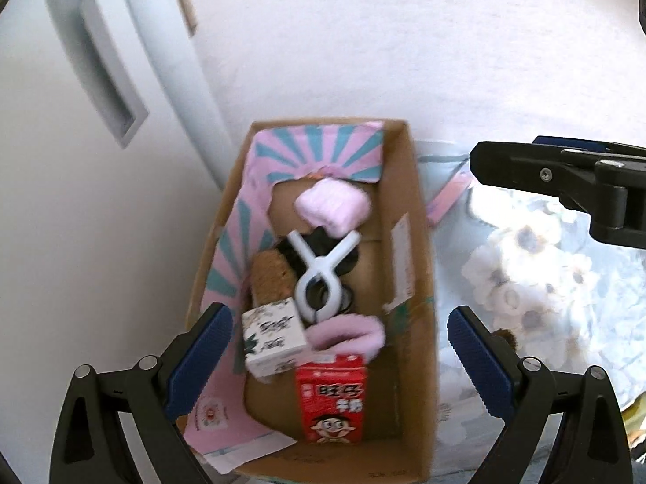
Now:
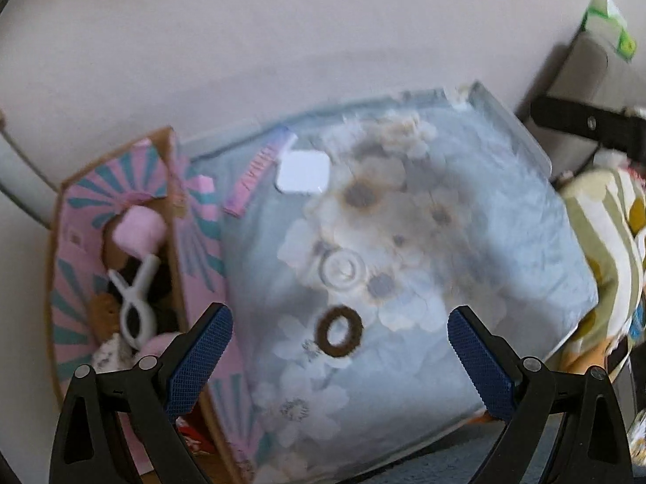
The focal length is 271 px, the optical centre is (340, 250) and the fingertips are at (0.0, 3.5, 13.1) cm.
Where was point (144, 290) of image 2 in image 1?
[335, 265]
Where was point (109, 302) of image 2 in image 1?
[281, 263]
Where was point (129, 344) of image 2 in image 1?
[302, 315]
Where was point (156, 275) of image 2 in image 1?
[351, 254]
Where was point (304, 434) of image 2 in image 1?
[437, 436]
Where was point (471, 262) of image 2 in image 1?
[590, 320]
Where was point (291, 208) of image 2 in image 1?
[477, 233]
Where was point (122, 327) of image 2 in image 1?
[297, 294]
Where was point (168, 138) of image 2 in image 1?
[404, 131]
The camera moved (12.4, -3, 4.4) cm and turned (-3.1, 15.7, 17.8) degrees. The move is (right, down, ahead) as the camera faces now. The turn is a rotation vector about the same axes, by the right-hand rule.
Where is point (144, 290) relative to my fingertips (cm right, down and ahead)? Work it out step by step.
Same point in image 1: (335, 265)
Lens distortion: too large to triangulate
Depth by eye ≈ 21.8 cm
Right of the camera ≈ -19.7 cm
Down from the camera ≈ 4.0 cm
Offset = (right, down, depth) - fingertips = (-19.7, 4.0, 21.8) - (0.0, 3.5, 13.1) = (-19.7, 0.5, 8.7) cm
Between the fingers? no
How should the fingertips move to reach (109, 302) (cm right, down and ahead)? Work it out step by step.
Same point in image 1: (281, 263)
Lens distortion: too large to triangulate
Depth by eye ≈ 21.4 cm
Right of the camera ≈ -25.4 cm
Down from the camera ≈ 5.7 cm
Offset = (right, down, depth) - fingertips = (-25.4, 5.7, 21.4) - (0.0, 3.5, 13.1) = (-25.4, 2.2, 8.3) cm
Between the fingers? no
